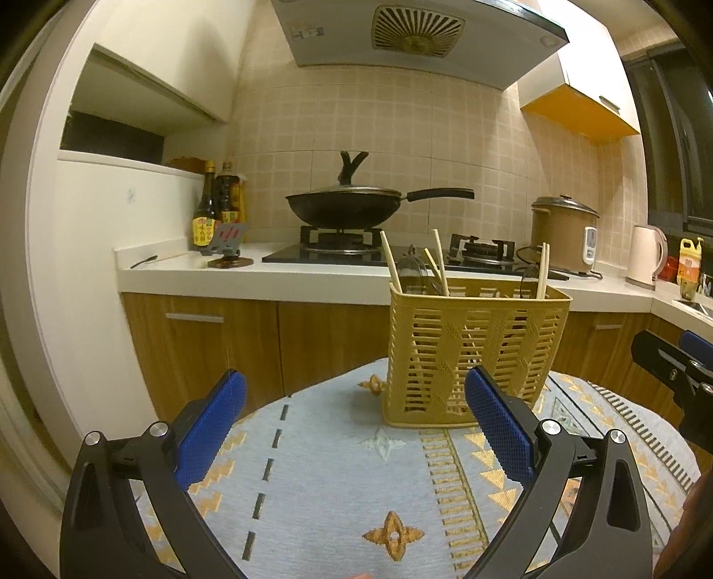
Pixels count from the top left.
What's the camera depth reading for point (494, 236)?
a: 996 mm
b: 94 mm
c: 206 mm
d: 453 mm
a
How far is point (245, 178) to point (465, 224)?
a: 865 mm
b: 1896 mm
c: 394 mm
a
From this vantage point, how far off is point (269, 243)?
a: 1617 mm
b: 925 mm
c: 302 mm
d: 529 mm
b
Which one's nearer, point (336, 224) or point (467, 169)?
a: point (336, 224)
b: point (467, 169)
a
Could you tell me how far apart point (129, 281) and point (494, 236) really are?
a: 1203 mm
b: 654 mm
a
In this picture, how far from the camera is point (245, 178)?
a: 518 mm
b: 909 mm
b
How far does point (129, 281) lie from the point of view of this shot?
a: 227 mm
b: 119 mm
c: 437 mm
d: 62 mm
c
